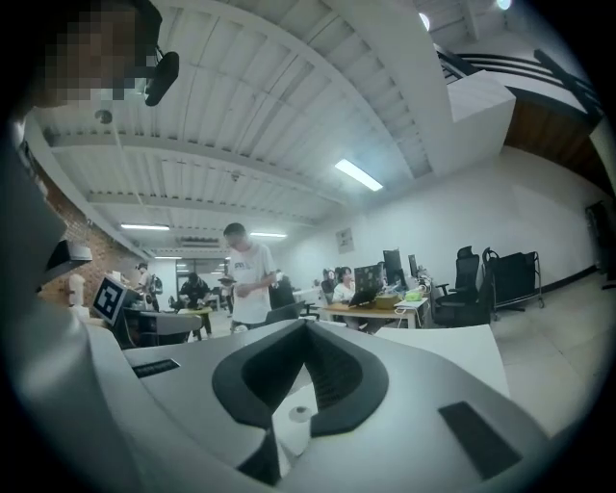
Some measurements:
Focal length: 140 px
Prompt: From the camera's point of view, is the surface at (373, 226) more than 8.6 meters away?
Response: no

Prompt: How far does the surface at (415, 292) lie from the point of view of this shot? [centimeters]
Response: 134.4

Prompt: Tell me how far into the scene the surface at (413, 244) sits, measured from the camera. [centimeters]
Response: 304.1

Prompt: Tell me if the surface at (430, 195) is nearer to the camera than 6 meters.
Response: yes

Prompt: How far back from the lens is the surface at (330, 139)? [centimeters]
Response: 216.3

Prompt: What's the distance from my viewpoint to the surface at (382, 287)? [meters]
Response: 1.679

